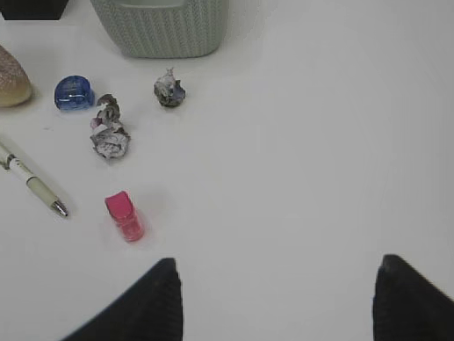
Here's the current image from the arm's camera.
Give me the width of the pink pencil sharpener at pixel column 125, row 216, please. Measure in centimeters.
1.8 centimeters
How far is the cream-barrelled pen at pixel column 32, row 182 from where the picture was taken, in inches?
15.6 inches
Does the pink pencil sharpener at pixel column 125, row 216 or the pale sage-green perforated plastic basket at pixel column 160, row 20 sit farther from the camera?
the pale sage-green perforated plastic basket
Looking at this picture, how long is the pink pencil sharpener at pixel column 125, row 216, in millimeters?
43 millimeters
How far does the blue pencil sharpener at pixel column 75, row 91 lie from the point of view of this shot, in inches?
18.2 inches
